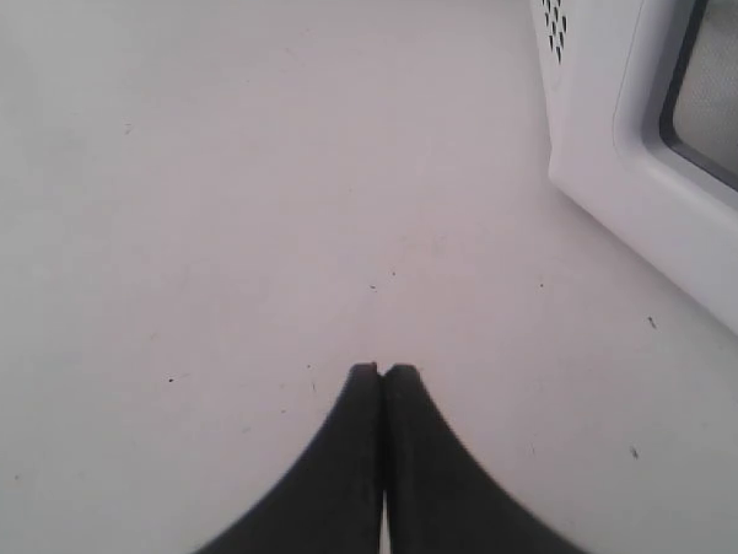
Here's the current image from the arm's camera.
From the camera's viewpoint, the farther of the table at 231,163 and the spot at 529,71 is the spot at 529,71.
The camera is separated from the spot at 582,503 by 232 mm.
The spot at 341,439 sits 89 mm from the camera.
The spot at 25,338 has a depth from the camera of 298 mm.
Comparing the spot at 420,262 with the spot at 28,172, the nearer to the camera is the spot at 420,262.
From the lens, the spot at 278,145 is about 427 mm away.
